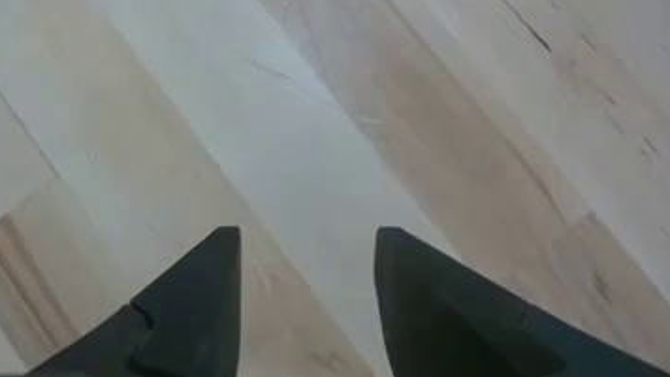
measured depth of the point at x=424, y=255: 3.8 in
distance from the point at x=93, y=112 to the point at x=243, y=276: 2.9 in
the point at x=57, y=191–the point at x=93, y=89 distance: 1.4 in
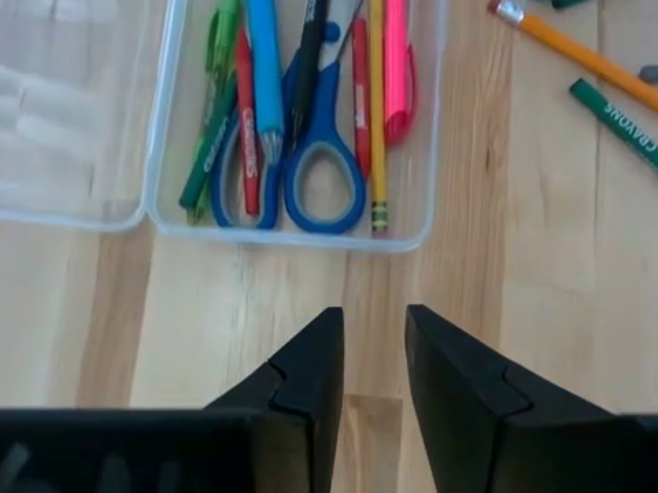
measured depth of the point at x=228, y=225: 8.6 in
distance from the point at x=13, y=132 to the point at x=325, y=92: 6.7 in
the point at x=602, y=104–the point at x=643, y=137 distance: 1.0 in
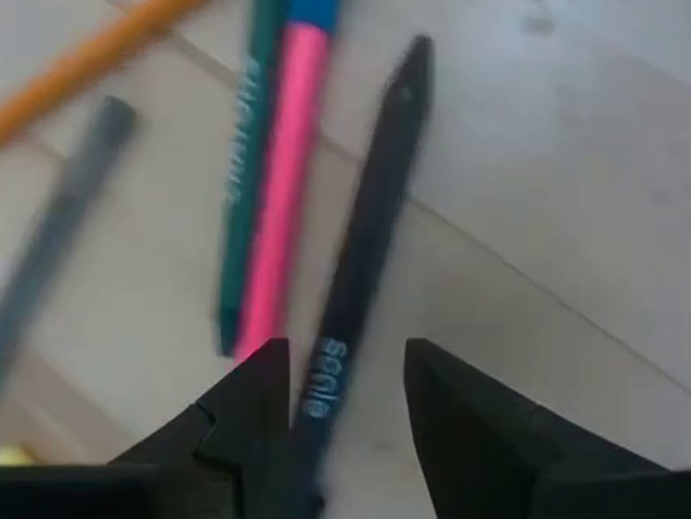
measured depth of the point at x=15, y=260: 5.6 in
distance from the point at x=15, y=260 to the point at x=87, y=430: 2.1 in
the point at x=386, y=390–the point at x=10, y=303 distance: 4.3 in
